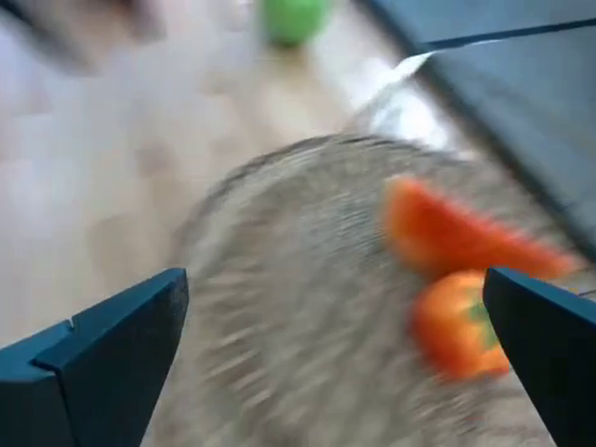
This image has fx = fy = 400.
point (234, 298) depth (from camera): 0.296 metres.
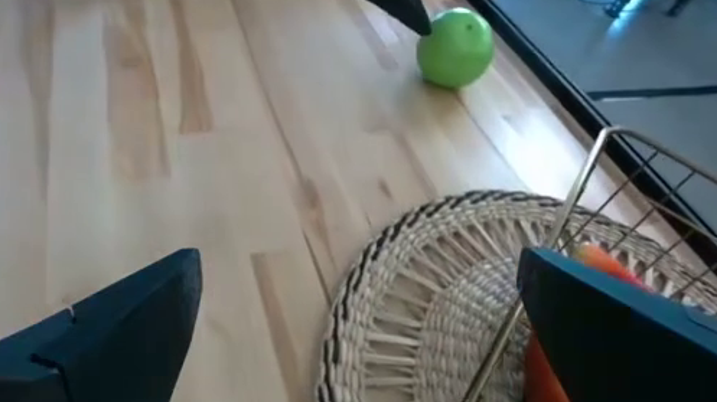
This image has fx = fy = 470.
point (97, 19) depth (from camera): 0.461 metres.
